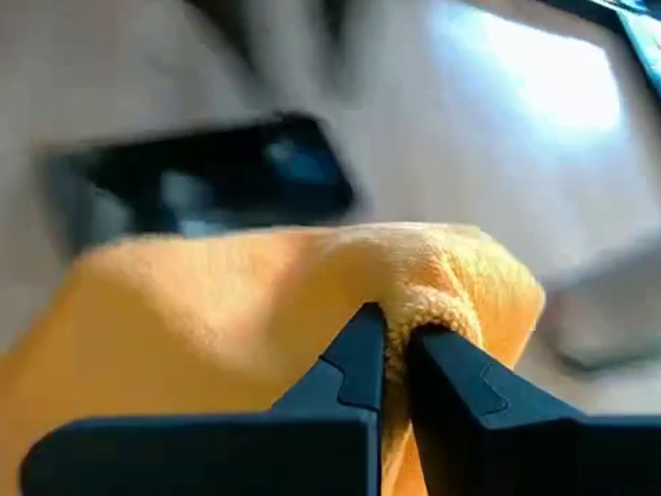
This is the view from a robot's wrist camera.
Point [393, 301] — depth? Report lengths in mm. 97mm
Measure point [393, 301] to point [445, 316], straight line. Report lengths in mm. 12mm
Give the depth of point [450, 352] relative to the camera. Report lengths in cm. 7.7cm
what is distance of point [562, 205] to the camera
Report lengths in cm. 34.4cm
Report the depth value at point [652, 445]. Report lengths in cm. 3.4cm
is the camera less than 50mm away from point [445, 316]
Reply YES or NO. NO
